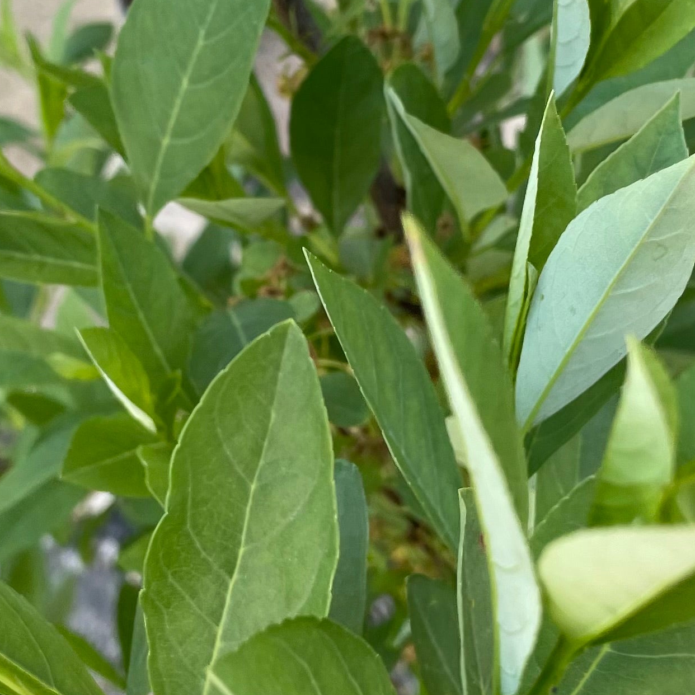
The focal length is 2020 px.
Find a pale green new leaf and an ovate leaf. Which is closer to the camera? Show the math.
Pale green new leaf: at (479, 449), depth ≈ 25.4 cm
Ovate leaf: at (238, 534), depth ≈ 32.7 cm
Depths: 25.4 < 32.7
Closer to the camera: pale green new leaf
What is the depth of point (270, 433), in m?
0.322
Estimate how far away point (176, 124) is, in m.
0.437
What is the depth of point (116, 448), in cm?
46.6
